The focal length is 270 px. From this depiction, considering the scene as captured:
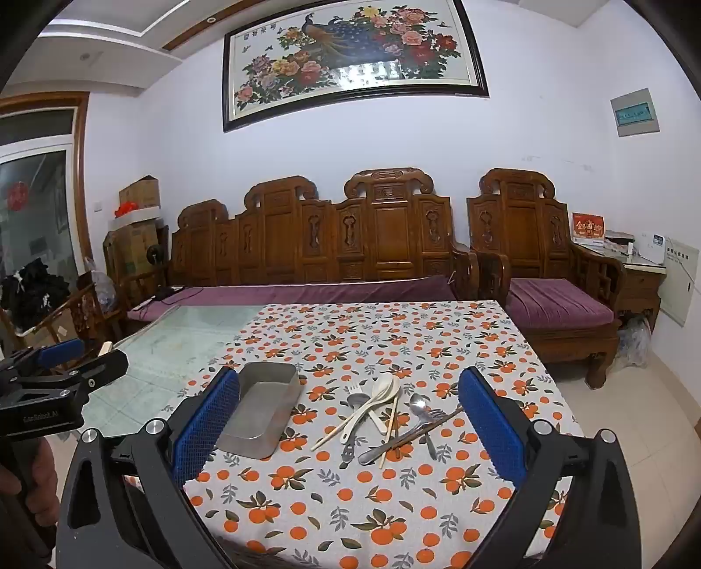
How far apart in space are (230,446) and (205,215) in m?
1.876

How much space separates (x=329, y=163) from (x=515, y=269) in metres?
1.290

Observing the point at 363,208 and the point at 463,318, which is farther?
the point at 363,208

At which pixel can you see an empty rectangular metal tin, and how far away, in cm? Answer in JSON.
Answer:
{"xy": [262, 409], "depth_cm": 47.2}

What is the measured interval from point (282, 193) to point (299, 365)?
132.3 cm

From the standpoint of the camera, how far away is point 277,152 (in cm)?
156.0

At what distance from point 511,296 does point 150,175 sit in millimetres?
2784

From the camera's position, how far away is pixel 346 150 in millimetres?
1476

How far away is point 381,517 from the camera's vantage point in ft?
0.837

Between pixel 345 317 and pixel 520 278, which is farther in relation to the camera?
pixel 520 278

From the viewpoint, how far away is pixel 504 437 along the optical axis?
0.226 feet

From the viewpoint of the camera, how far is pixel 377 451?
36.1 centimetres

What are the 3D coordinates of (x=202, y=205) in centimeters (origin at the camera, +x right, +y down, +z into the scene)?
(-112.1, -68.6, 176.5)

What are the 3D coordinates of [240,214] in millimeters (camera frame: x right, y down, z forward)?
(-751, -562, 1712)

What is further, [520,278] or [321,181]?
[321,181]

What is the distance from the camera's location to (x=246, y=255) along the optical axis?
1732 millimetres

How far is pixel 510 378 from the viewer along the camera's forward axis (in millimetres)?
471

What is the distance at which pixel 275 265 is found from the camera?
5.532 feet
